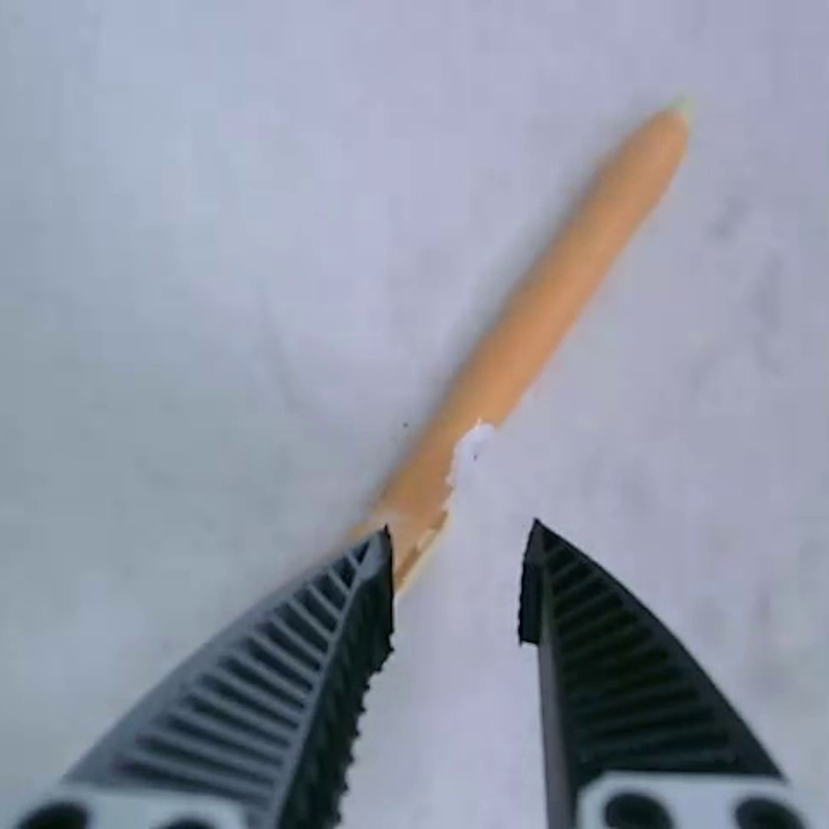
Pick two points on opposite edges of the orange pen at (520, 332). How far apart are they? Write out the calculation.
Actual size ≈ 1.2 cm
Edge pixels: (498, 317), (553, 353)
Size in pixels = √((553 - 498)² + (353 - 317)²) = 66 px
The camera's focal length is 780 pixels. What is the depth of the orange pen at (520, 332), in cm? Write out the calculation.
Distance = focal length × actual size / size in pixels = 780 × 1.2 / 66 = 14.2 cm
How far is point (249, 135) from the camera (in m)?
0.147
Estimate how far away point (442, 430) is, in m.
0.149
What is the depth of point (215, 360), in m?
0.149
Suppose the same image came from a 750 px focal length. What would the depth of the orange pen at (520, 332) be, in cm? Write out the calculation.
Distance = focal length × actual size / size in pixels = 750 × 1.2 / 66 = 13.6 cm
